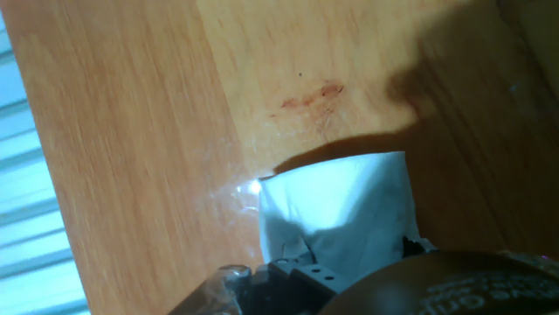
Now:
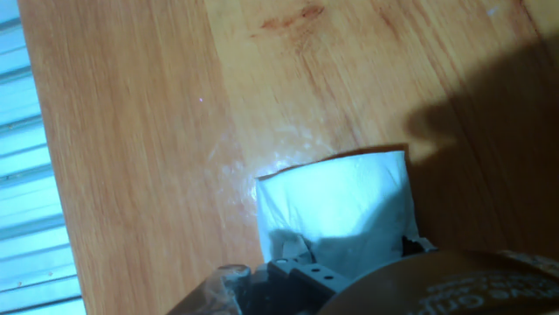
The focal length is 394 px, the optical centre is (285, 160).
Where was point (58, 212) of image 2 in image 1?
[82, 298]
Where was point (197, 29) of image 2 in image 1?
[216, 110]
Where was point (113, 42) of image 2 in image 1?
[128, 125]
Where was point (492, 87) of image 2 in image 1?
[516, 165]
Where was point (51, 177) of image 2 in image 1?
[73, 263]
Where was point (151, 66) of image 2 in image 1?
[170, 148]
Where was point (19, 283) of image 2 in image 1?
out of view
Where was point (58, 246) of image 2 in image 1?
out of view
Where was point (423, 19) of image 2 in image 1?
[445, 98]
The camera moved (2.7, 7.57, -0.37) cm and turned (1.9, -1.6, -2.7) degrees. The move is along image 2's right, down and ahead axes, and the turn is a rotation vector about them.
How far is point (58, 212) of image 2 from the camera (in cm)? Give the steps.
Same point in image 1: (82, 298)
Lens distortion: small
Corrected for the turn = (82, 298) rotated by (-1.9, 1.6, 2.7) degrees = (87, 301)
Shift in y = 301 - 212 = 89 px
Pixels from centre = 301 - 160 = 141 px
Depth = (focal length * move down - pixels from centre * move ahead) / shift = (394 * 7.57 - 141 * (-0.37)) / 89 = (2982.58 - (-52.17)) / 89 = 3034.75 / 89 = 34.1 cm
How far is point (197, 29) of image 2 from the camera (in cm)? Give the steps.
Same point in image 1: (216, 110)
Lens distortion: small
Corrected for the turn = (216, 110) rotated by (-1.9, 1.6, 2.7) degrees = (230, 121)
Shift in y = 121 - 29 = 92 px
Pixels from centre = 121 - 160 = -39 px
Depth = (focal length * move down - pixels from centre * move ahead) / shift = (394 * 7.57 - (-39) * (-0.37)) / 92 = (2982.58 - 14.43) / 92 = 2968.15 / 92 = 32.3 cm
